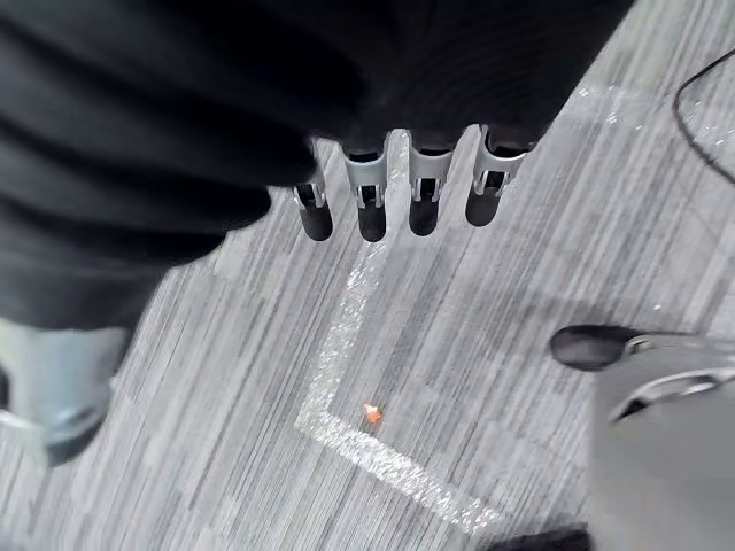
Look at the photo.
Which is more close to camera, the surface at (616, 517) or the surface at (74, 167)?
the surface at (74, 167)

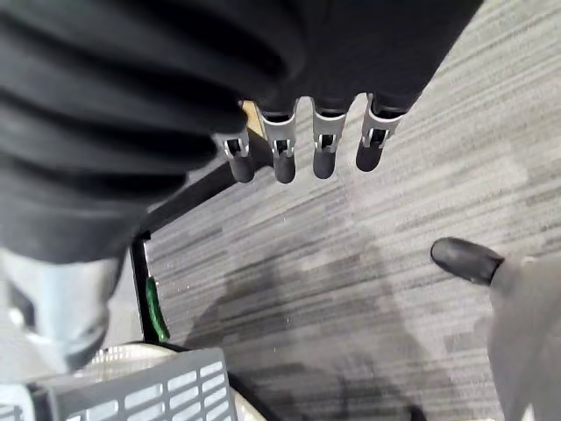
Which is more close to camera, the surface at (492, 132) or the surface at (294, 71)?
the surface at (294, 71)

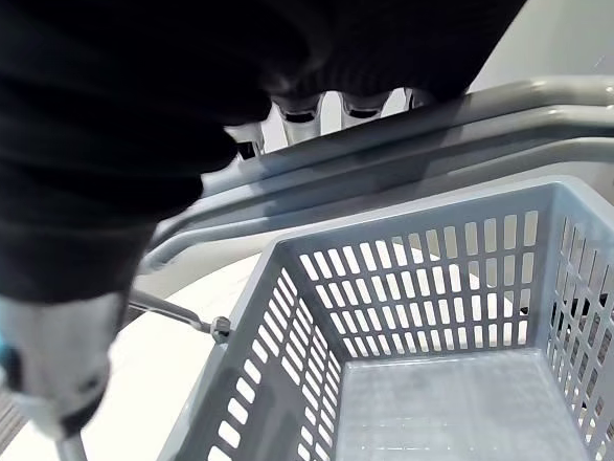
Which is more close to camera, the surface at (355, 47) or the surface at (613, 226)?
the surface at (355, 47)

